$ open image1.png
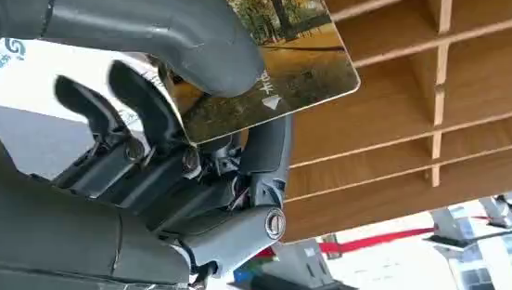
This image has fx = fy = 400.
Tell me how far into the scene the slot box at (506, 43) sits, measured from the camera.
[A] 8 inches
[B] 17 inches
[A] 8 inches
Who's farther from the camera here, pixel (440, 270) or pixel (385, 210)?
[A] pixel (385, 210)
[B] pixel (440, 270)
[B] pixel (440, 270)
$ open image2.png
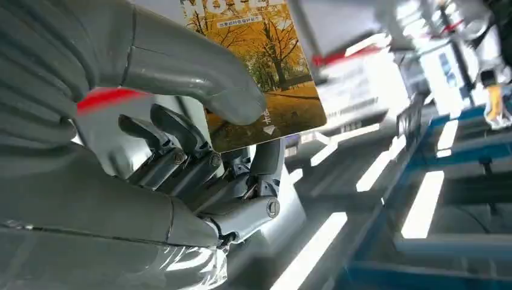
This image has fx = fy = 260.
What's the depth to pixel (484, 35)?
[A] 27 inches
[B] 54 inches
[B] 54 inches
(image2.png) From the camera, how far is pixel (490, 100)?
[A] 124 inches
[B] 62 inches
[B] 62 inches
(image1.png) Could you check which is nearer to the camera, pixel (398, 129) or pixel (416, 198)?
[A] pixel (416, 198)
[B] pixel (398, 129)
[B] pixel (398, 129)
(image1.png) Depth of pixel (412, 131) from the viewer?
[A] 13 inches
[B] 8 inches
[B] 8 inches
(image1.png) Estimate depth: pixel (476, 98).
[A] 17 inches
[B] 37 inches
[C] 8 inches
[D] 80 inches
[C] 8 inches
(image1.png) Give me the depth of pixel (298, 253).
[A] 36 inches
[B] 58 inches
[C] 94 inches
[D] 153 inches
[B] 58 inches
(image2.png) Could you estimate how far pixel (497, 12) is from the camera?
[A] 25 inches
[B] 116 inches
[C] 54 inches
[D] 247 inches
[C] 54 inches
